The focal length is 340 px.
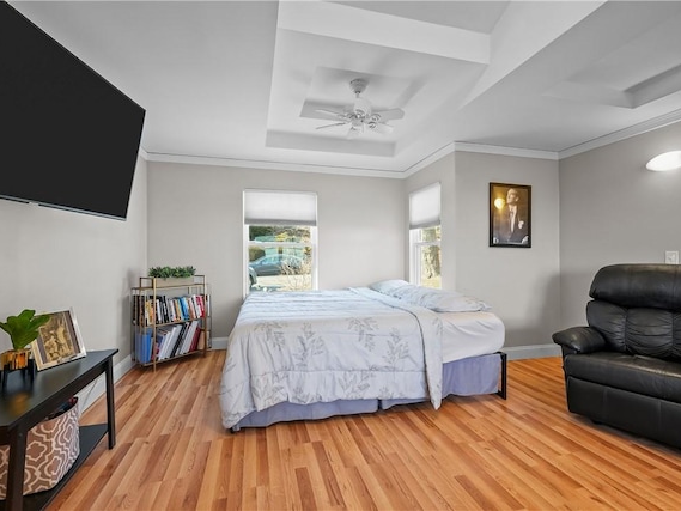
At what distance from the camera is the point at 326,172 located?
4.66 meters

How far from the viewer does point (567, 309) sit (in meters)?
3.85

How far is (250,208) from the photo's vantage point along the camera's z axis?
4.44 metres

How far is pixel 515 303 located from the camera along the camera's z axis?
12.7 feet

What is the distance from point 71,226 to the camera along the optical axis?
2.43m

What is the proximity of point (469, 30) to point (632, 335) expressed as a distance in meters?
2.47

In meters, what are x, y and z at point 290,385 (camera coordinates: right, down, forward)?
(-0.33, 0.87, 2.27)

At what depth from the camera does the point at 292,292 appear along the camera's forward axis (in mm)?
3893

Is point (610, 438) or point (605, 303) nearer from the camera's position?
point (610, 438)

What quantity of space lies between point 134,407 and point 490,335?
279cm

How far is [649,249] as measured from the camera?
3.11m

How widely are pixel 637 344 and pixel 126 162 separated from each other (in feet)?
12.2

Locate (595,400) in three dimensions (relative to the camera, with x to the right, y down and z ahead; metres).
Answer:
(1.70, 0.97, 2.27)

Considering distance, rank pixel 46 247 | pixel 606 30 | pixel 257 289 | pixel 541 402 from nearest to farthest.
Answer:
pixel 606 30, pixel 46 247, pixel 541 402, pixel 257 289

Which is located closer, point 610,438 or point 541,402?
point 610,438

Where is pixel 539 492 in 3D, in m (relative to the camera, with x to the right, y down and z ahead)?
(0.96, 1.15, 1.64)

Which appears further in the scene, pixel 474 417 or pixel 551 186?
pixel 551 186

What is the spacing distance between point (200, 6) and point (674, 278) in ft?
11.2

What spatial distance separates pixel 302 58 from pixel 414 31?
77 cm

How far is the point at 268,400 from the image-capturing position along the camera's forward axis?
7.24 ft

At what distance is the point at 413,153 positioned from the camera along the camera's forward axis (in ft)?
13.7

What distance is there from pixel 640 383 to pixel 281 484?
219cm

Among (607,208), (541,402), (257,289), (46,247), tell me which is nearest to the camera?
(46,247)
